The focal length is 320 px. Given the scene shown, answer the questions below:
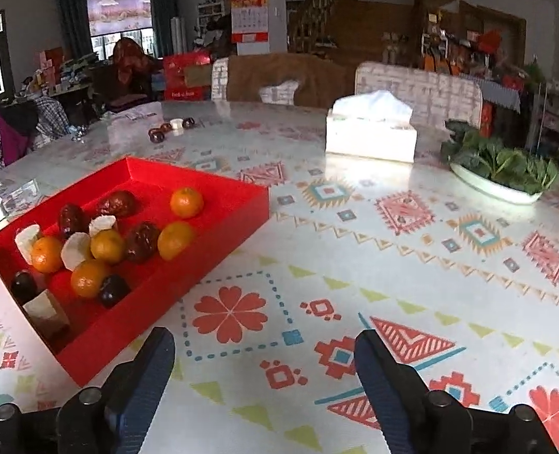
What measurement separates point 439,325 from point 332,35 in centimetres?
406.0

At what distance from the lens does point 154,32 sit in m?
5.331

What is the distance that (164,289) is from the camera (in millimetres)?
209

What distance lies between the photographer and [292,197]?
0.357 metres

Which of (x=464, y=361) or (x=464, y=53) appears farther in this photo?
(x=464, y=53)

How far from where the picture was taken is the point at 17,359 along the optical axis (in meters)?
0.165

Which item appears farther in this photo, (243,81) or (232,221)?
(243,81)

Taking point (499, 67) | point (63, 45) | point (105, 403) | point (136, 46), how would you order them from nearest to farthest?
point (105, 403) → point (499, 67) → point (136, 46) → point (63, 45)

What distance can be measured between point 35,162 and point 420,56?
2.785 m

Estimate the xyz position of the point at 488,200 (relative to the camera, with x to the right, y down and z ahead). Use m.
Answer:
(0.285, -0.041, 0.366)

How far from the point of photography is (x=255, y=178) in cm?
40.3

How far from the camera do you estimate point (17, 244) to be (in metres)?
0.239

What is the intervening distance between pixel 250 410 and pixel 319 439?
4.2 centimetres

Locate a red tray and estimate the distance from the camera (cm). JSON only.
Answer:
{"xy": [216, 187], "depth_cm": 33.2}

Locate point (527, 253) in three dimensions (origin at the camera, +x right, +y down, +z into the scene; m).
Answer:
(0.272, 0.023, 0.269)

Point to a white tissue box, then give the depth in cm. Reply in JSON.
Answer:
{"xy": [370, 133], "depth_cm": 44.3}

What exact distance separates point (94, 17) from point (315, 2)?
155.18 inches

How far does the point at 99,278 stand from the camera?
211mm

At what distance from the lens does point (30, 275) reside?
215mm
